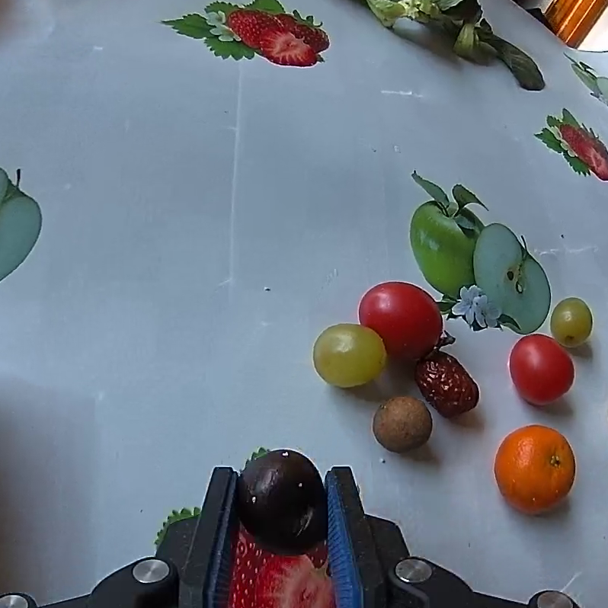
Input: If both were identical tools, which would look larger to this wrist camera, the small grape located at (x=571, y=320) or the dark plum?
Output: the dark plum
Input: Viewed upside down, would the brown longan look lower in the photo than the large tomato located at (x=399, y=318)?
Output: no
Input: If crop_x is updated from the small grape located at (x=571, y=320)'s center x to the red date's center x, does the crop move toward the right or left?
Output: left
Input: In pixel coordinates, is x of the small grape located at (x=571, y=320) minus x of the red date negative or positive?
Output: positive
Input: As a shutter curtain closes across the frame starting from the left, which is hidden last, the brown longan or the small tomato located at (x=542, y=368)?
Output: the small tomato
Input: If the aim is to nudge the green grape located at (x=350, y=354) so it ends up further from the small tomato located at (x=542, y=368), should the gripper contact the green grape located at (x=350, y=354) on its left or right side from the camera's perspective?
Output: right
